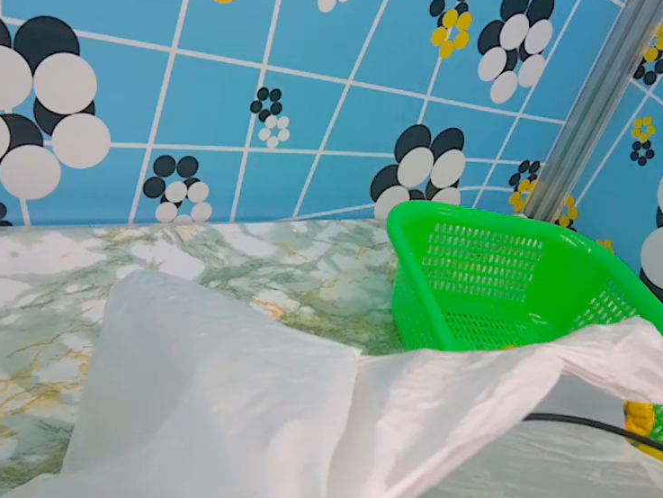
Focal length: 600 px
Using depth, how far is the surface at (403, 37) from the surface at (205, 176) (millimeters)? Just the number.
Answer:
264
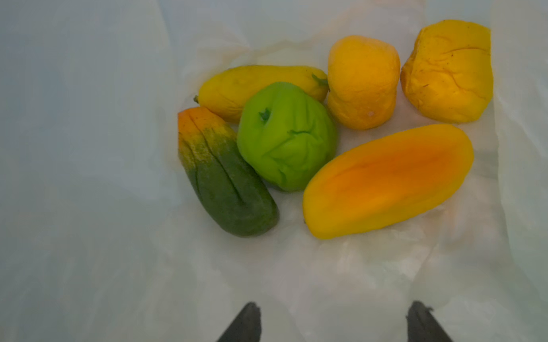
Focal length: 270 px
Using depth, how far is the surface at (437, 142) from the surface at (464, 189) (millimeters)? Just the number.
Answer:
49
